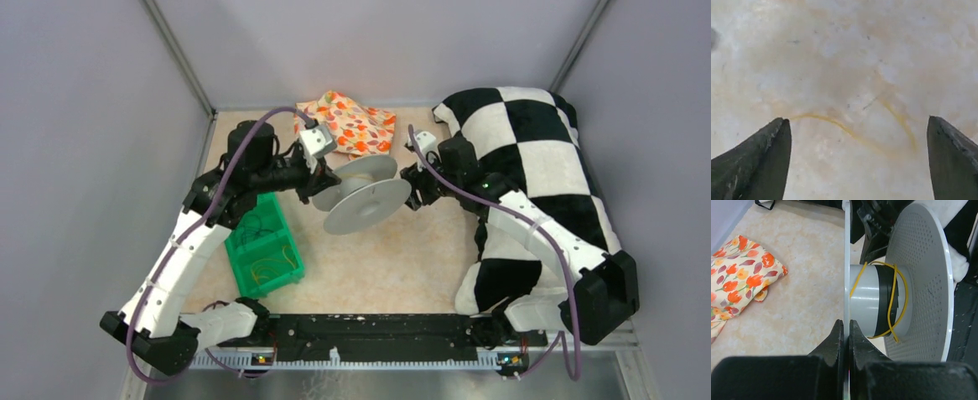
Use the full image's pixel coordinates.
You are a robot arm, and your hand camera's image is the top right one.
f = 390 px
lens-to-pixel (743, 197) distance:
9.3 cm
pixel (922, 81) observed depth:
31.9 cm
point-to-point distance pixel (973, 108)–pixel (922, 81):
4.7 cm
